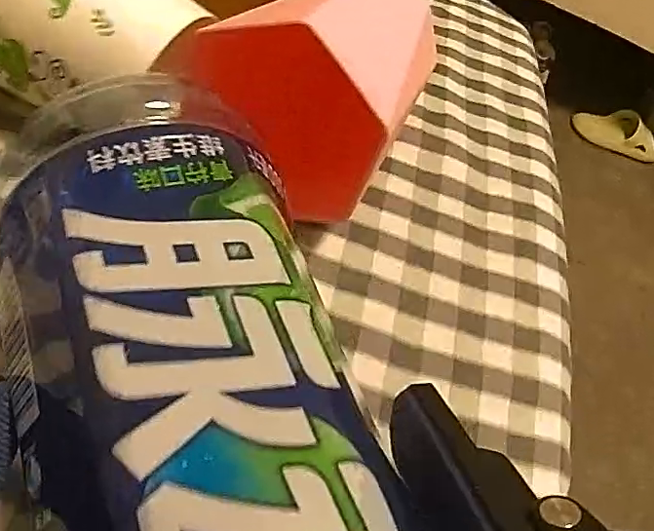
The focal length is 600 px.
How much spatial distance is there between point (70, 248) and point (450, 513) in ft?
0.25

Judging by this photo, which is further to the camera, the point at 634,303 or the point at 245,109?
the point at 634,303

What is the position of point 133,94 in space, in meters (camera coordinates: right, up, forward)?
(-0.038, 0.034, 0.113)

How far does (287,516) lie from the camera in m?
0.08

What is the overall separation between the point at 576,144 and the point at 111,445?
4.190ft

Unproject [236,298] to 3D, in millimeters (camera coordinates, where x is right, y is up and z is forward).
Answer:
(-14, -5, 94)

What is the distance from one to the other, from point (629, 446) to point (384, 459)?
87.6 cm

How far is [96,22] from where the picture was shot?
15.2 centimetres

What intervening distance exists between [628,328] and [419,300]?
2.945 feet

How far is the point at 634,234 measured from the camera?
1.08 m

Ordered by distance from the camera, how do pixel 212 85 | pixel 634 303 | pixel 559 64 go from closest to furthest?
pixel 212 85, pixel 634 303, pixel 559 64

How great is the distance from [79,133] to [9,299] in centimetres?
3.5

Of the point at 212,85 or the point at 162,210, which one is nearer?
the point at 162,210

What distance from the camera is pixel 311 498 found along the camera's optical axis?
0.258ft

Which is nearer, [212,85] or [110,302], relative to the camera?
[110,302]

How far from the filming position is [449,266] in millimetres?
199

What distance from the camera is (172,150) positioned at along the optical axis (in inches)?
4.18

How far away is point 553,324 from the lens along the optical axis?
0.20 metres

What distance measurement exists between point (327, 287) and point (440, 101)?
0.12m

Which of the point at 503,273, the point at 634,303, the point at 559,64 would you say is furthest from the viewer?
the point at 559,64

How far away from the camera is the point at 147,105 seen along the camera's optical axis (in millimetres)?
111

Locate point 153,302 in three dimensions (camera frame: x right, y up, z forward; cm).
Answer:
(-2.7, -0.6, 9.0)

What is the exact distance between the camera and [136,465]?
0.08m
